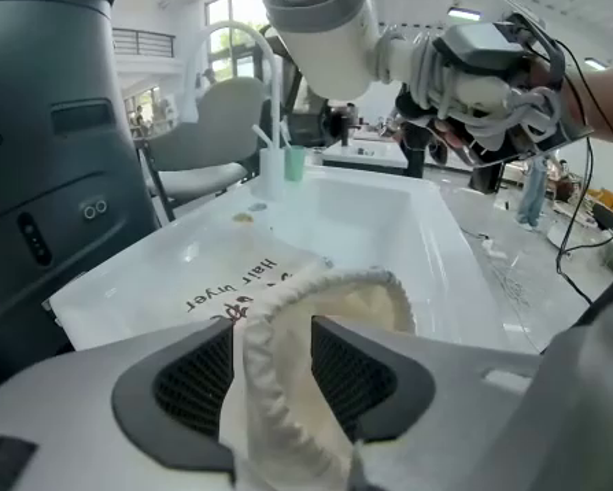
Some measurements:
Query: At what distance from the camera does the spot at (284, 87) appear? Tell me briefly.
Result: Roughly 105 cm from the viewpoint.
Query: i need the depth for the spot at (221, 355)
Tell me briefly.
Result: Around 10 cm.
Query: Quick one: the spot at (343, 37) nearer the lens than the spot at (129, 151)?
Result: yes
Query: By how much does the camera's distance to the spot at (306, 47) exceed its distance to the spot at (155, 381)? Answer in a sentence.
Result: The spot at (306, 47) sits 5 cm further back.
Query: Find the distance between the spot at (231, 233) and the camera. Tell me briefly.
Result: Close to 33 cm.
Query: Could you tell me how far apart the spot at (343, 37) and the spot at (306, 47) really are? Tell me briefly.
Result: roughly 3 cm
